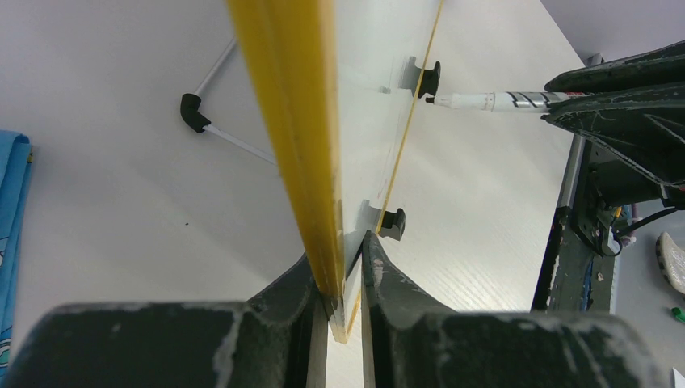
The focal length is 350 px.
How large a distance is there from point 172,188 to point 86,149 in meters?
0.046

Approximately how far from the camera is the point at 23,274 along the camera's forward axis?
161 millimetres

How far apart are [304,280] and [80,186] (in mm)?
157

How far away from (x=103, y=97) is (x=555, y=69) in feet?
1.591

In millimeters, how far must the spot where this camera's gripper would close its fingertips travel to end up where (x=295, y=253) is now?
91

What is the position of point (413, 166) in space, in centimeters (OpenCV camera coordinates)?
(5.7, -2.5, 30.3)

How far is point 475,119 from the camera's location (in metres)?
0.362

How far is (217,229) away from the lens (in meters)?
0.210

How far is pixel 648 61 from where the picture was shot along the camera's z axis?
15.2cm

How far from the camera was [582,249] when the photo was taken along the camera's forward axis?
0.412 meters

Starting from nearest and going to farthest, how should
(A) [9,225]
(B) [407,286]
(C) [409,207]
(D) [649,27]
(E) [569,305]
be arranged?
(B) [407,286] < (A) [9,225] < (C) [409,207] < (E) [569,305] < (D) [649,27]

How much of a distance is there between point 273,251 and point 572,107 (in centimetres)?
18.2

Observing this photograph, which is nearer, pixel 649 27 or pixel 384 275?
pixel 384 275

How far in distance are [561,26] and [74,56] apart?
21.39 inches

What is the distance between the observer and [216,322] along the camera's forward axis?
33mm

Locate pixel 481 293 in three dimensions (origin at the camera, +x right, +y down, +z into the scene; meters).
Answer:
(0.120, 0.089, 0.313)

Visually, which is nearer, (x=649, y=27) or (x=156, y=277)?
(x=156, y=277)

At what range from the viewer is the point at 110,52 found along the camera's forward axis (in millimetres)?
200

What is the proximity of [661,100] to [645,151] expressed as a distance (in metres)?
0.038

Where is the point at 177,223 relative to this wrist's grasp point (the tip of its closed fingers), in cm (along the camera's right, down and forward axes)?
(-9.6, -0.2, 5.0)

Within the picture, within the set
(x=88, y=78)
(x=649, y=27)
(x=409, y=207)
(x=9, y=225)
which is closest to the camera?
(x=9, y=225)

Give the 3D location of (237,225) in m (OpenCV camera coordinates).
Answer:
(-0.068, 0.019, 0.216)

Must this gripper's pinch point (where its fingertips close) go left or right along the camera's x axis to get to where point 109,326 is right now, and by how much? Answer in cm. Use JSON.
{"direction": "left", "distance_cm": 2.1}

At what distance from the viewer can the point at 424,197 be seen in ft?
0.991

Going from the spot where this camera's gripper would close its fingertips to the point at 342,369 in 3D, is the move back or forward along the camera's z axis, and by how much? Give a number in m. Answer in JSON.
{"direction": "forward", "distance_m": 0.083}

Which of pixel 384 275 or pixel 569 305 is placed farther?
pixel 569 305

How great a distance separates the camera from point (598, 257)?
0.425 meters
